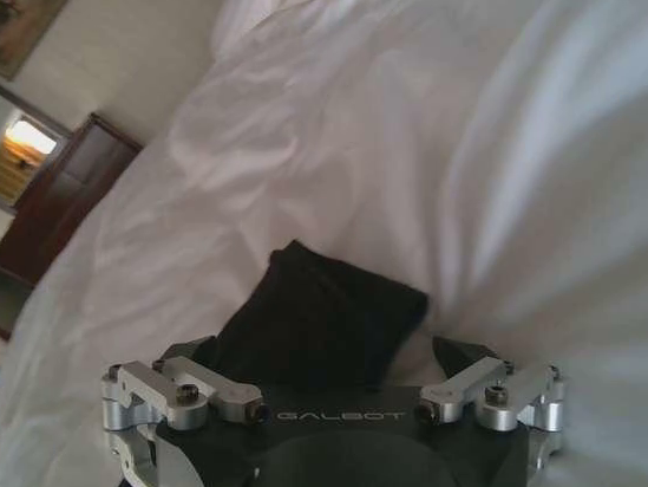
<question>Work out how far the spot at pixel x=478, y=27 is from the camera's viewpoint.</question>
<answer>Close to 27.5 centimetres.</answer>
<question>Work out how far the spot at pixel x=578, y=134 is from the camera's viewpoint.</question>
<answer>Close to 19.0 centimetres.</answer>
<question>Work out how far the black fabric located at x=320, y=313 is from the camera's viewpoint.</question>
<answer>Close to 23.2 centimetres.</answer>
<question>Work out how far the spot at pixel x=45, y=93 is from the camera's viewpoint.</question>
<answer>Close to 295.5 centimetres.</answer>
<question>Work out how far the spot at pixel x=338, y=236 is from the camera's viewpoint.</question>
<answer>Close to 27.4 centimetres.</answer>
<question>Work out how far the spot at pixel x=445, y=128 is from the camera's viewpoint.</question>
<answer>Close to 24.6 centimetres.</answer>
